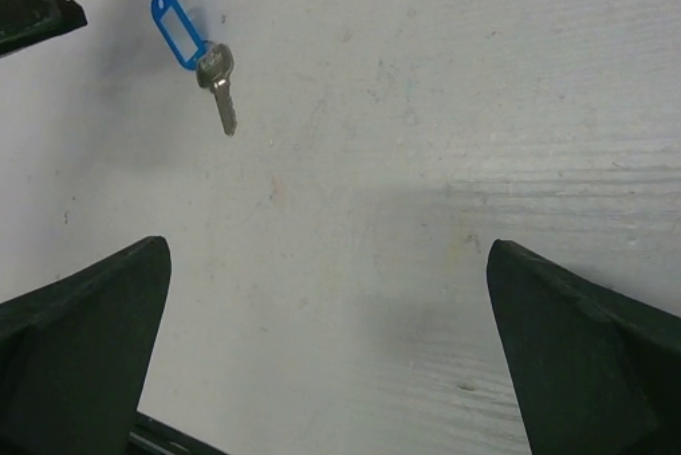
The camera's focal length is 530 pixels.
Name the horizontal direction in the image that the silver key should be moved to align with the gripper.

Right.

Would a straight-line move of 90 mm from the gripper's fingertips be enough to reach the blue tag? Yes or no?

No.

